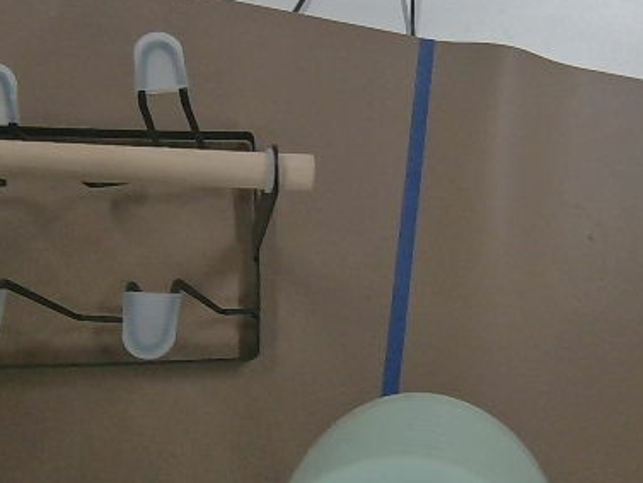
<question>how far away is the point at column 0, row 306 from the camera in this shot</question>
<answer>It's about 11.7 in away.</answer>
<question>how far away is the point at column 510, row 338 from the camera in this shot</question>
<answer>It's about 19.0 in away.</answer>
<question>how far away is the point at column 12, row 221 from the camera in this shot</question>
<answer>It's about 17.8 in away.</answer>
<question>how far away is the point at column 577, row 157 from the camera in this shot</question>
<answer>It's about 20.1 in away.</answer>
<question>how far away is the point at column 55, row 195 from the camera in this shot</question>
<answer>It's about 18.0 in away.</answer>
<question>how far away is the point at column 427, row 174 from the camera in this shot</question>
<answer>It's about 19.4 in away.</answer>
